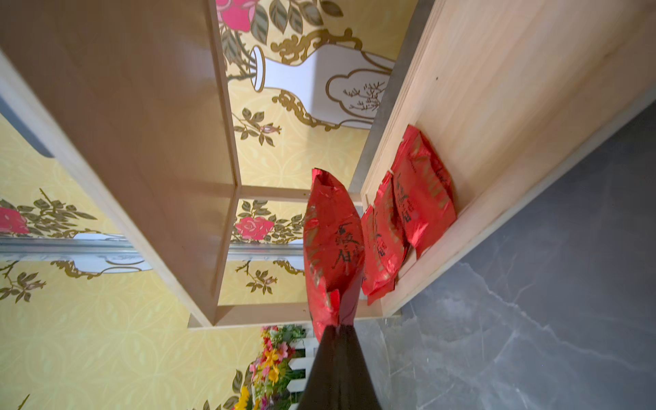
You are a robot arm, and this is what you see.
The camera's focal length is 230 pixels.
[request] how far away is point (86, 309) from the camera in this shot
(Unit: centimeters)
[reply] 59.9 cm
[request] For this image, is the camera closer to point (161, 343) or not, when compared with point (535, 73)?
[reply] No
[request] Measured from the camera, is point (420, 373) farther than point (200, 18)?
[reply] Yes
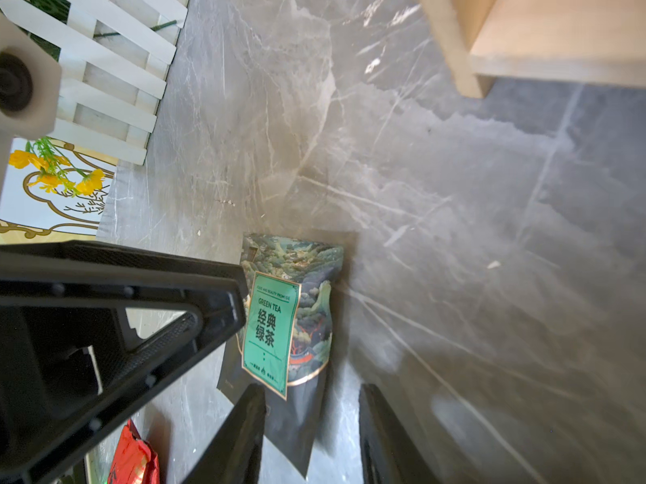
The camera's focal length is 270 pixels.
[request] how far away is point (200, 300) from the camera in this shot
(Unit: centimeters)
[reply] 9.5 cm
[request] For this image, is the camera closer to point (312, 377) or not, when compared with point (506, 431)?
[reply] No
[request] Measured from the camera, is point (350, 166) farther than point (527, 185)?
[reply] Yes
